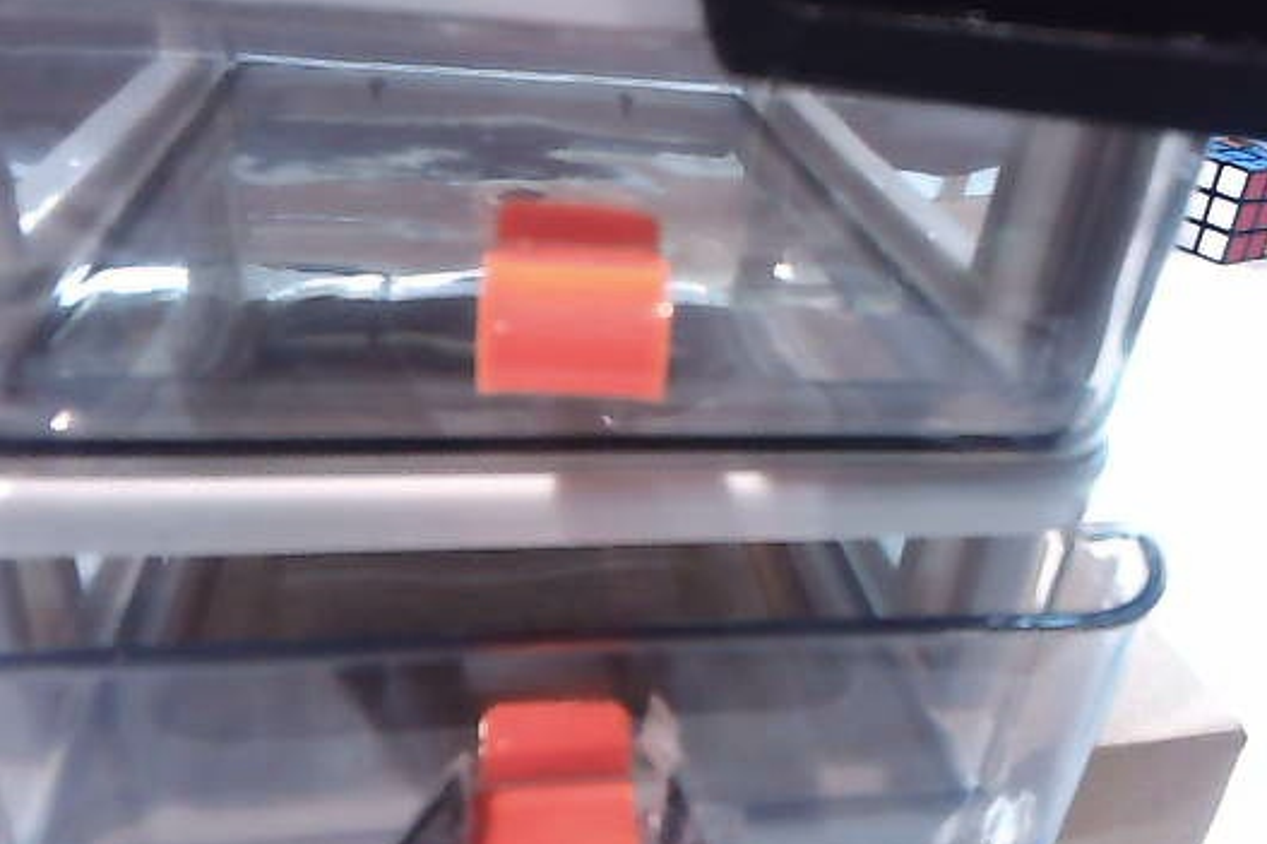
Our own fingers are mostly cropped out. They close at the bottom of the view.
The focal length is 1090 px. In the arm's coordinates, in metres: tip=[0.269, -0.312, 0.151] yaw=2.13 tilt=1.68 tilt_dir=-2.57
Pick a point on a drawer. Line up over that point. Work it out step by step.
Drawer: pixel (152, 751)
Spot straight below the gripper: (565, 817)
Offset right in the image ≈ -0.047 m
Offset up in the image ≈ 0.023 m
Image right, in the arm's axes = (cos(yaw), sin(yaw)) = (cos(2.13), sin(2.13)) = (-0.531, 0.848)
Image up, in the arm's axes = (-sin(yaw), cos(yaw)) = (-0.848, -0.531)
Move = offset right · image right + offset up · image up = -0.047 · (-0.531, 0.848) + 0.023 · (-0.848, -0.531) = (0.005, -0.052) m
New position = tip + move = (0.269, -0.312) + (0.005, -0.052) = (0.274, -0.364) m
Distance to move = √(0.005² + (-0.052)²) = 0.052 m
Lined up to begin with (within 0.02 m)? 0.052 ≥ 0.02, so no
